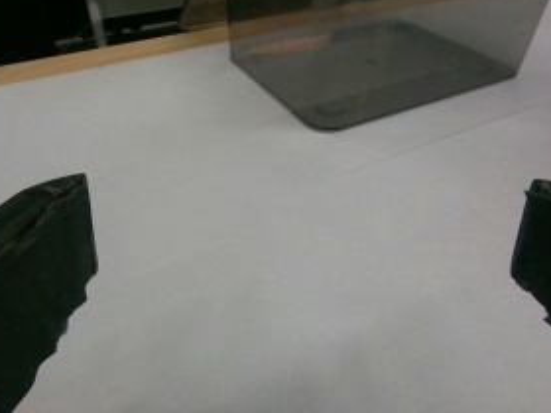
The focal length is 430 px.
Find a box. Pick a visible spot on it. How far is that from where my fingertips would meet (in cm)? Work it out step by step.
Where the fingertips would meet: at (302, 202), depth ≈ 11.2 cm
Box: at (380, 24), depth ≈ 26.7 cm
Ahead = object depth - fingertip depth = 26.7 - 11.2 = 15.5 cm
Right of the fingertips ≈ 6.4 cm
Down from the fingertips ≈ -10.2 cm
Straight-line distance = √(ahead² + right² + down²) = √(15.5² + 6.4² + (-10.2)²) = 19.6 cm
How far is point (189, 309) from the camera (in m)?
0.191
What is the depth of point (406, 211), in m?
0.242
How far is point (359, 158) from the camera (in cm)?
28.2
